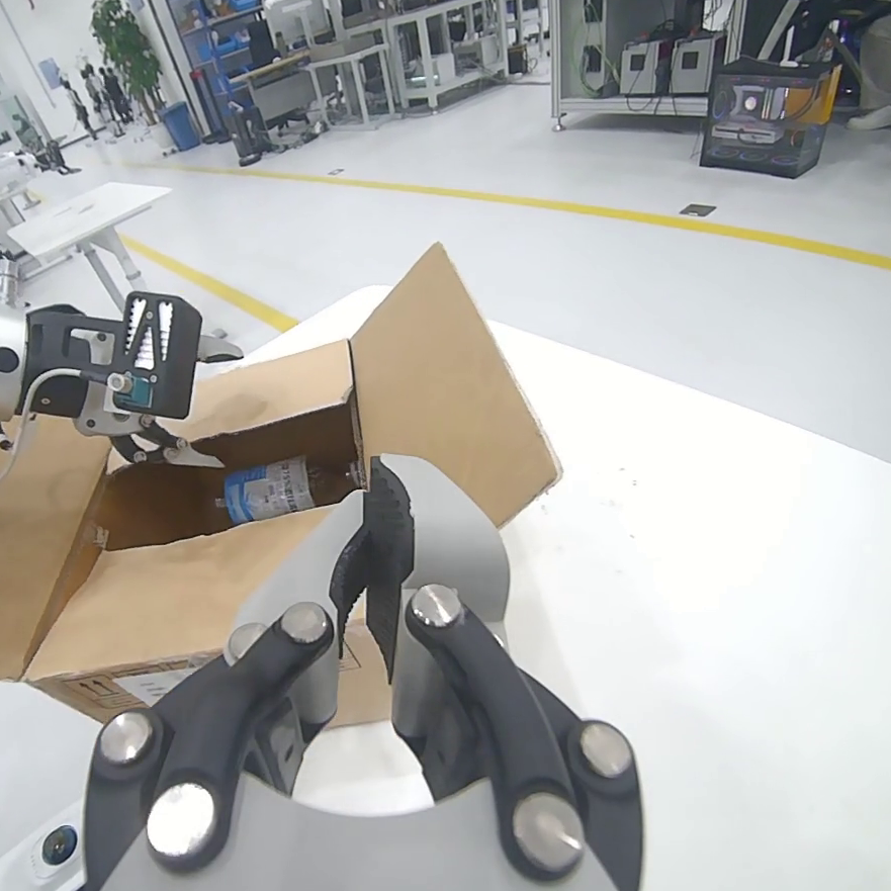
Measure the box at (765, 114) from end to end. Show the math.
Actual span ≈ 52.1 cm
Edges: (708, 107), (827, 123)
Span in pixels = √((827 - 708)² + (123 - 107)²) = 120 px
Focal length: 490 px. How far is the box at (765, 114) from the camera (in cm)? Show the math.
Depth = focal length × actual span / span in pixels = 490 × 52.1 / 120 = 212.7 cm
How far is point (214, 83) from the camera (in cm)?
515.6
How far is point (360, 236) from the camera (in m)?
2.73
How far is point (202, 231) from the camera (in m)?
3.56
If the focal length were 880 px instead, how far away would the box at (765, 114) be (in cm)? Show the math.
Depth = focal length × actual span / span in pixels = 880 × 52.1 / 120 = 382.1 cm
